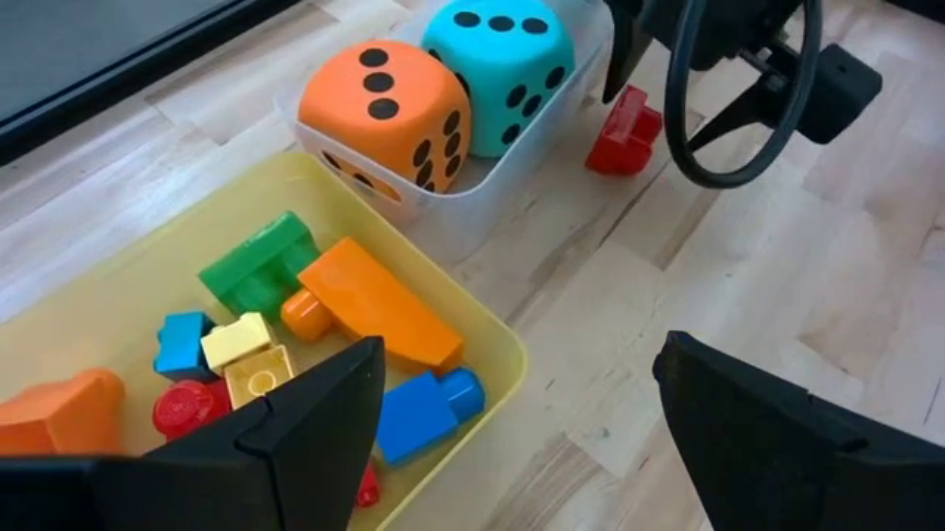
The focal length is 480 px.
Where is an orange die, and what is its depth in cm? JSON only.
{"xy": [386, 101], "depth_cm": 26.3}
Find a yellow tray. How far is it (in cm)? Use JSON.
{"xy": [90, 326], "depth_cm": 25.1}
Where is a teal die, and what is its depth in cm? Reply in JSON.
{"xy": [496, 39], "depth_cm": 29.3}
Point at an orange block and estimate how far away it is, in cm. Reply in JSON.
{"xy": [61, 419], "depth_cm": 20.9}
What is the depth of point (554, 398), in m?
0.272
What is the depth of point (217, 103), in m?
0.374
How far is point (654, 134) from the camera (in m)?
0.355
